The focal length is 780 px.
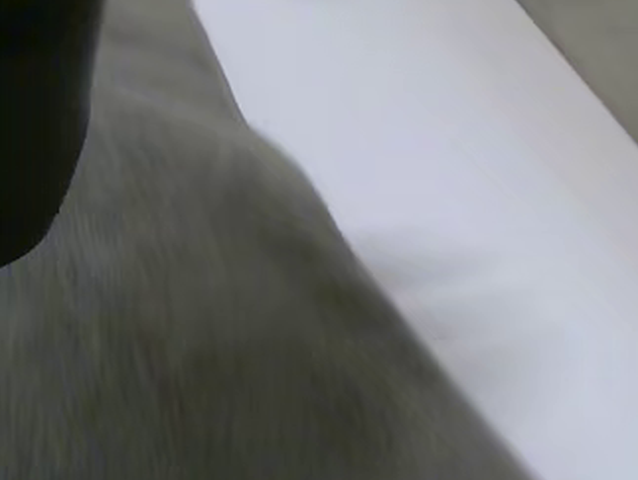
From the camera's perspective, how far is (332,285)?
12.61 inches

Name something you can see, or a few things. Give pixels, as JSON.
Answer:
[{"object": "towel", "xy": [141, 461]}]

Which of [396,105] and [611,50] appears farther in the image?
[611,50]

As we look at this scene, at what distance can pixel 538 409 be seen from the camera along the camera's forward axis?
0.339 m

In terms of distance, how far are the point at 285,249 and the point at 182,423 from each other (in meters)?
0.094

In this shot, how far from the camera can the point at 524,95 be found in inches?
22.12

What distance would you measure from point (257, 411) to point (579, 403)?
0.171 metres

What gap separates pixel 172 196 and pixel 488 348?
15.3 cm

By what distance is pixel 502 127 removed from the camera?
1.651 feet

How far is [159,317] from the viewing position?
263 millimetres

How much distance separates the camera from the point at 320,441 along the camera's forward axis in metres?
0.266

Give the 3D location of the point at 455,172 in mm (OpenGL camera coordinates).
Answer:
(77, 38, -433)

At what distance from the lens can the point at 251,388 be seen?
0.866 ft

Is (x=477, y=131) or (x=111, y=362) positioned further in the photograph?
(x=477, y=131)

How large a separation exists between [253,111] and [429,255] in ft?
0.352

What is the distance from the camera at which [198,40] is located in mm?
385

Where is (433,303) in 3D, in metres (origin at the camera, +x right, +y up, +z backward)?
(0.052, -0.028, -0.348)

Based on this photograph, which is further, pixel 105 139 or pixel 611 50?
pixel 611 50
